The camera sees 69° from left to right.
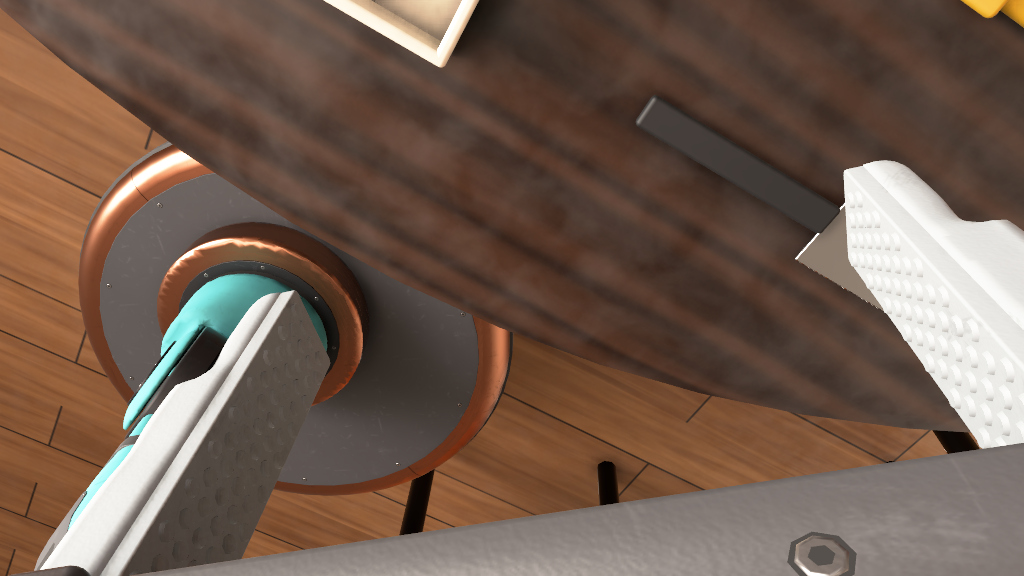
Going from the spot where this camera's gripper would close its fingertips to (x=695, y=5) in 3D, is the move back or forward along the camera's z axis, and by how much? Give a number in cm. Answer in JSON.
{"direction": "forward", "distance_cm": 28.2}

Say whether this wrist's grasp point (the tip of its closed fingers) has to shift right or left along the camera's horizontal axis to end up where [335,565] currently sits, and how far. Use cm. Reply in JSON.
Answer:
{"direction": "left", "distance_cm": 2.7}

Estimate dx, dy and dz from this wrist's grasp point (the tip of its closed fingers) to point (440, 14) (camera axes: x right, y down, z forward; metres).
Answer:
(-0.053, -0.160, 0.287)

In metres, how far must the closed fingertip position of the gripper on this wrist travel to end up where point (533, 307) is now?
0.39

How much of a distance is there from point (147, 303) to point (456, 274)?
0.63m

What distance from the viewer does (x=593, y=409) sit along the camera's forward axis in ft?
5.22

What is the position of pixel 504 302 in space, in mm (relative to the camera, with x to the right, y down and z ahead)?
(-6, 11, 544)

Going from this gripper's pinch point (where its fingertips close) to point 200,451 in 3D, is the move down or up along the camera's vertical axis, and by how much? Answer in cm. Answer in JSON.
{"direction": "down", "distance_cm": 2.8}

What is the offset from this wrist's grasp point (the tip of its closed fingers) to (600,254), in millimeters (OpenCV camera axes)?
(52, -21, 368)

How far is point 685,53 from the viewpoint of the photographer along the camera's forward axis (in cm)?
44.9

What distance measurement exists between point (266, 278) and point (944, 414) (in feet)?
2.31

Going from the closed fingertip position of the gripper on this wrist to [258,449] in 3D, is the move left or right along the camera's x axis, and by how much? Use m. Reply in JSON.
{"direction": "left", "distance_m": 0.055}

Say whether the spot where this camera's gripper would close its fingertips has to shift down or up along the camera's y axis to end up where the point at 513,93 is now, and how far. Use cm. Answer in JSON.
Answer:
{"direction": "up", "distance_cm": 12.0}

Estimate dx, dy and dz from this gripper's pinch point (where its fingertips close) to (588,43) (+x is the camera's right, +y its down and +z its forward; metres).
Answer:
(0.036, -0.145, 0.296)

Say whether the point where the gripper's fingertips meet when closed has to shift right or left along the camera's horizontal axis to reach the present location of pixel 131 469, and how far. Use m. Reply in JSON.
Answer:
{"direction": "left", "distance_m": 0.069}

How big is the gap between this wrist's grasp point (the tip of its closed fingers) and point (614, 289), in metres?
0.39

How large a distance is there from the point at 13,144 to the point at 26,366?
0.53m

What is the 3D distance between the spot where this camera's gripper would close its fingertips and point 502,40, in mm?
333

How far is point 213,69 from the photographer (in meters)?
0.47

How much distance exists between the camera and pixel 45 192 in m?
1.40
